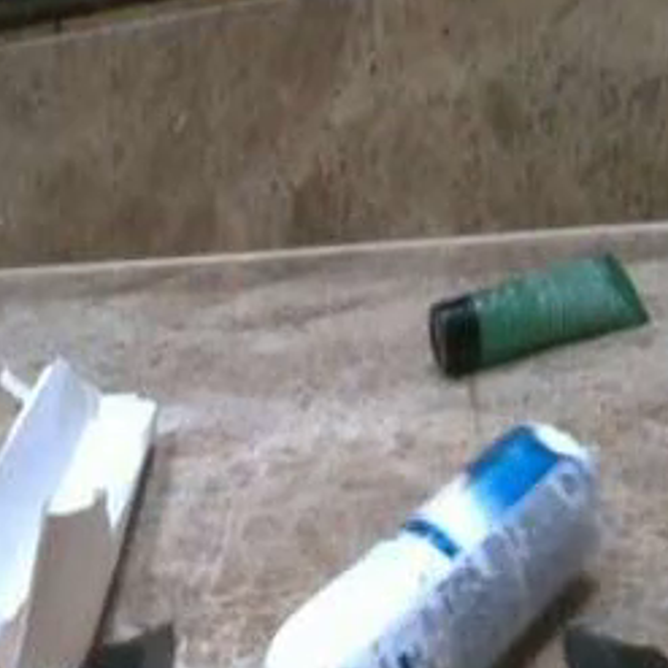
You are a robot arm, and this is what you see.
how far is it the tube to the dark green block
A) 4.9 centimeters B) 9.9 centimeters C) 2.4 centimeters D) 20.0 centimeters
D) 20.0 centimeters
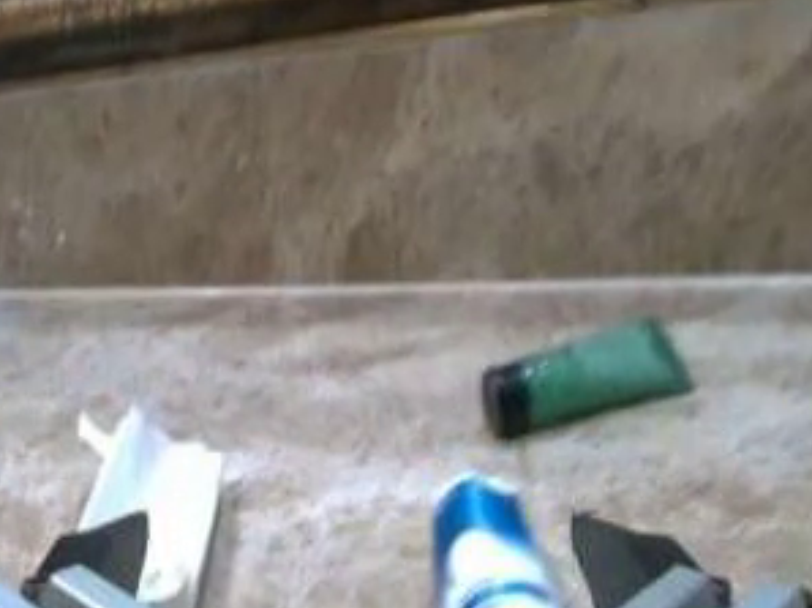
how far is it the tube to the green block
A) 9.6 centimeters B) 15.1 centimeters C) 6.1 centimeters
B) 15.1 centimeters
